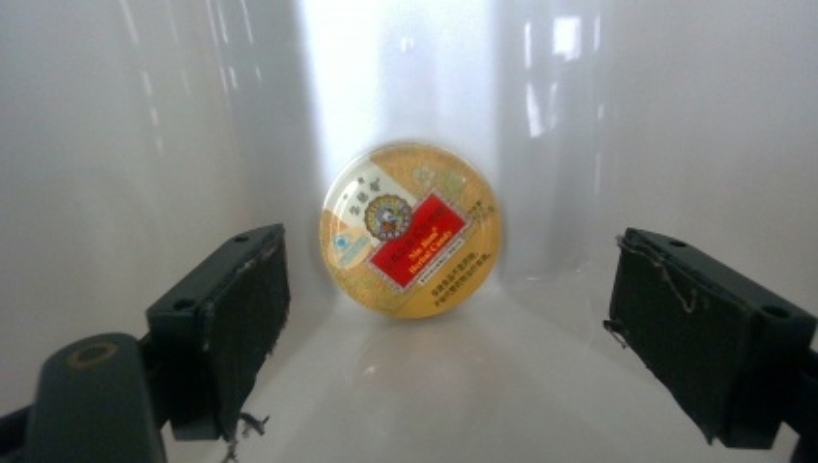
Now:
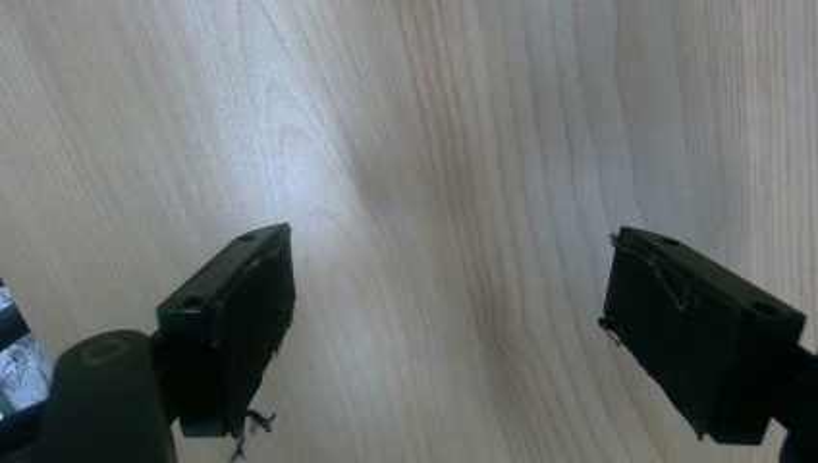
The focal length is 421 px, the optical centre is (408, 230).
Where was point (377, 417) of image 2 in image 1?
out of view
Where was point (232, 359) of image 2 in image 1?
on the gripper
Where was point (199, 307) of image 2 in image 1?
on the gripper
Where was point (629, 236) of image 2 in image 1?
on the gripper
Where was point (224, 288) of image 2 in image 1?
on the gripper
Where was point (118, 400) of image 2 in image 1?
on the gripper
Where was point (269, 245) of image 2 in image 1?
on the gripper
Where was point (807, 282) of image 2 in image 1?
out of view
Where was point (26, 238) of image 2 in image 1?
out of view
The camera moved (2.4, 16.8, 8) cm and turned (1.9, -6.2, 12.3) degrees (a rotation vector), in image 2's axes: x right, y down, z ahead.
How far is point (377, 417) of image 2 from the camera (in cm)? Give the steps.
Match in image 1: out of view, so can't triangulate
Estimated depth ≈ 17.4 cm
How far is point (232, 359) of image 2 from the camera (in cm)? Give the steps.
Match in image 1: it moves with the camera, so can't triangulate
Estimated depth ≈ 7.0 cm
